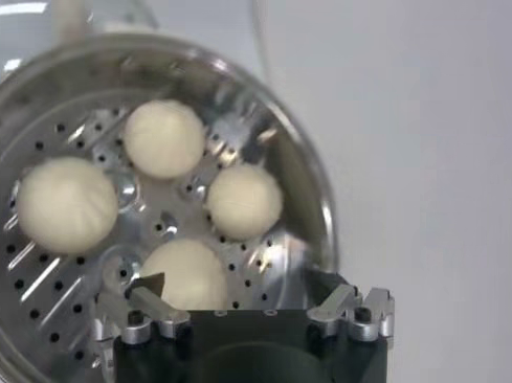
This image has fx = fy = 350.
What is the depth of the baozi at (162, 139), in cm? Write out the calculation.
Real size ≈ 7.5 cm
Endpoints: (124, 142), (204, 137)
Size in pixels = √((204 − 124)² + (142 − 137)²) = 80 px
Depth = focal length × real size / size in pixels = 350 × 7.5 / 80 = 32.8 cm
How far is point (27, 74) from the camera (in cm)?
24.5
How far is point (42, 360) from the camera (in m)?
0.246
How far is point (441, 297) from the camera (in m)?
0.403
